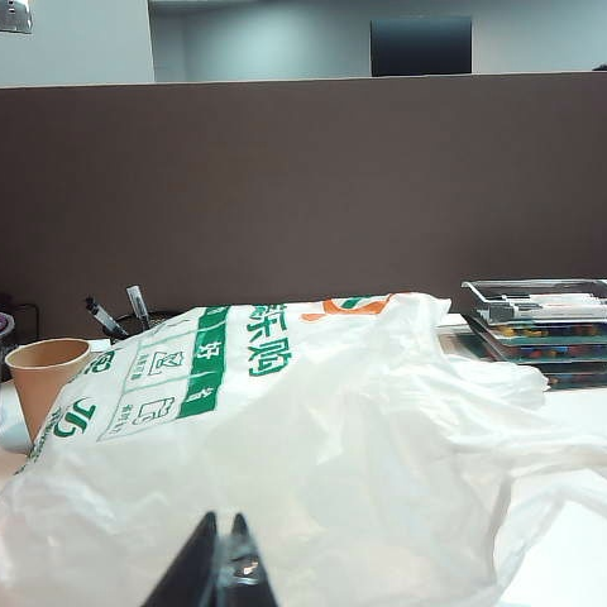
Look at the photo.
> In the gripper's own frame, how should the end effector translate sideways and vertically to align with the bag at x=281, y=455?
right: 0.9 cm, down: 12.8 cm
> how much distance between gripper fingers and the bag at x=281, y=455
19.9 cm
